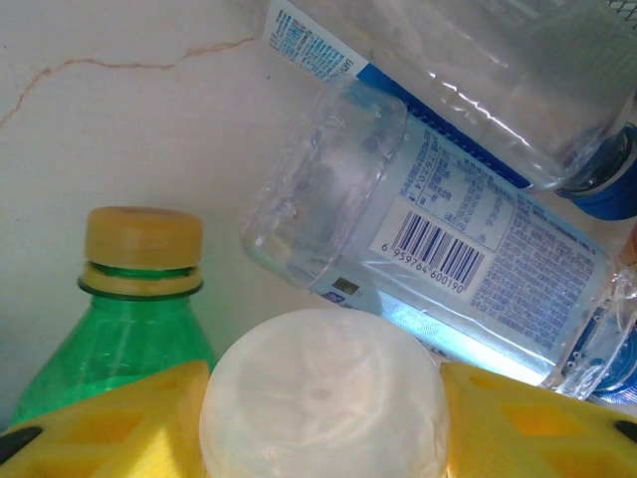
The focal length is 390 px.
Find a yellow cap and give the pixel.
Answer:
(139,289)

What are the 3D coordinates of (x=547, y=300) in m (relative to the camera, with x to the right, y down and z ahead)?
(0.065, 0.018, 0.111)

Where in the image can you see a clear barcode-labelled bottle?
[438, 239]

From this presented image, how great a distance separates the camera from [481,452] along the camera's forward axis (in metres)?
0.07

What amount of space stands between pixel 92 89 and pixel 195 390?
0.338ft

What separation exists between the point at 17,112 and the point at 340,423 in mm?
133

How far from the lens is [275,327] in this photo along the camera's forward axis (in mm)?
96

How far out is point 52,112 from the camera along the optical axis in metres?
0.12

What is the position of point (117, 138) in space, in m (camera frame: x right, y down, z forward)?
(-0.067, -0.033, 0.129)

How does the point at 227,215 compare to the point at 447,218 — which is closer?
the point at 447,218

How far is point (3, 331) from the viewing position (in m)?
0.13

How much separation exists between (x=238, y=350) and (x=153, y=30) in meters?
0.11

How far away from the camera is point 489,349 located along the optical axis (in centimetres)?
11.0

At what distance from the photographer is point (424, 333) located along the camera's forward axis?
10.7cm

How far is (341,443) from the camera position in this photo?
0.07 meters

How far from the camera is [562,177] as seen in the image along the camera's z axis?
0.12 m

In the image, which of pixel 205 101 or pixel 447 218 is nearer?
pixel 447 218

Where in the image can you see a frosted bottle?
[320, 393]

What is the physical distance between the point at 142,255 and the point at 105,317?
0.02 metres

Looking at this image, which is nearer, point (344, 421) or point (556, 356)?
point (344, 421)
